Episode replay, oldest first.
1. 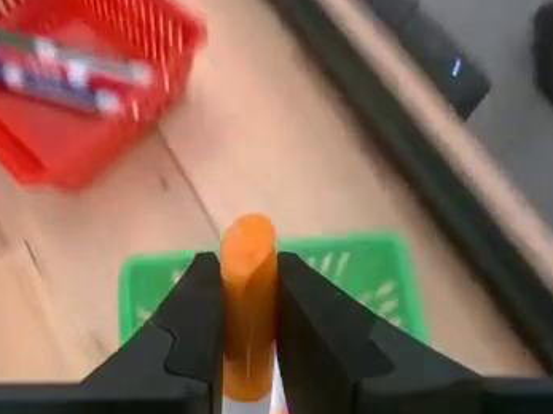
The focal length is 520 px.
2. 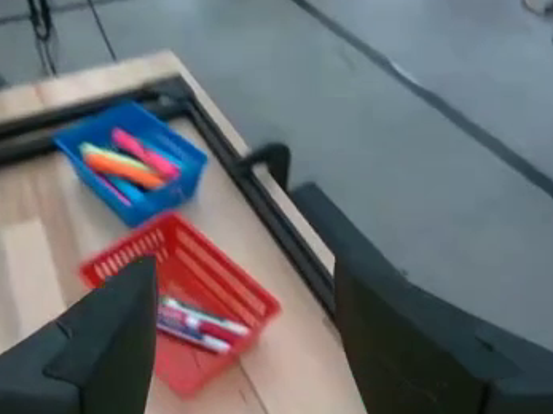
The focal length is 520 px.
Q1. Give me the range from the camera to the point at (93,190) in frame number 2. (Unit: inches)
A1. 23.0 inches

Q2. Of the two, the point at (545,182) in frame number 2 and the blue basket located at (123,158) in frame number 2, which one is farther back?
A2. the point at (545,182) in frame number 2

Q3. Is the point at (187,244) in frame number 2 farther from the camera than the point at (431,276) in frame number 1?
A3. yes

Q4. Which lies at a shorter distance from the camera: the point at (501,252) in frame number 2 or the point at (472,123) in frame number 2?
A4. the point at (501,252) in frame number 2

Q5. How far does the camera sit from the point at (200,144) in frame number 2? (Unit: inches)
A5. 26.0 inches

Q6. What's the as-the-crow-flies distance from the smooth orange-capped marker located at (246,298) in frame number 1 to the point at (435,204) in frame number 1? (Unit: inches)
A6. 7.6 inches

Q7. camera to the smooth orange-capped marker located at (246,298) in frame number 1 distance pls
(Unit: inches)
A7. 3.6 inches

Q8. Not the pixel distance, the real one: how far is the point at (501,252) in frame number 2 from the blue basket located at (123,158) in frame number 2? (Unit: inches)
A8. 58.0 inches

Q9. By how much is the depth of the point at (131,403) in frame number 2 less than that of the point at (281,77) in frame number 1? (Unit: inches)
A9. 8.5 inches

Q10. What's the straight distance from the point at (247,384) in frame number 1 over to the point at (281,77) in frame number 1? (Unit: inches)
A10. 8.9 inches

